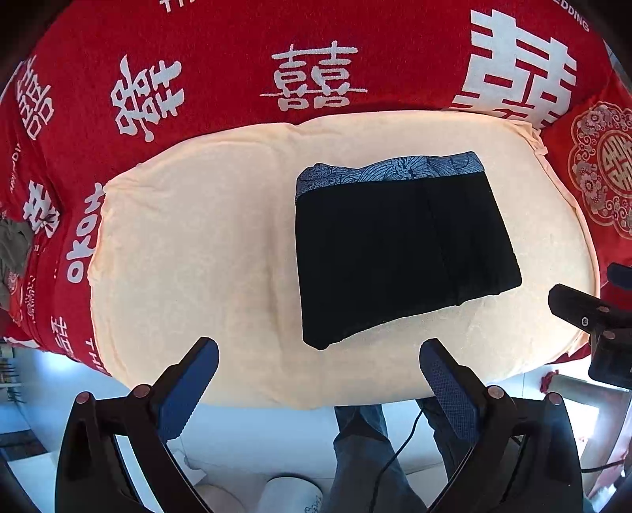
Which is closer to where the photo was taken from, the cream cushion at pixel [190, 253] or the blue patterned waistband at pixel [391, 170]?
The nearer one is the blue patterned waistband.
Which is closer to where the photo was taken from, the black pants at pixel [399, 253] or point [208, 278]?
The nearer one is the black pants at pixel [399, 253].
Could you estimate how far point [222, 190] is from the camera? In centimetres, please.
40.4 centimetres.
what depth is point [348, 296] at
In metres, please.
0.261 metres from the camera.
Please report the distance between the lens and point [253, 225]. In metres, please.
That's 0.385 metres.
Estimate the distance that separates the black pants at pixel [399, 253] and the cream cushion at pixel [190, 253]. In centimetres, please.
The distance is about 33.7 centimetres.
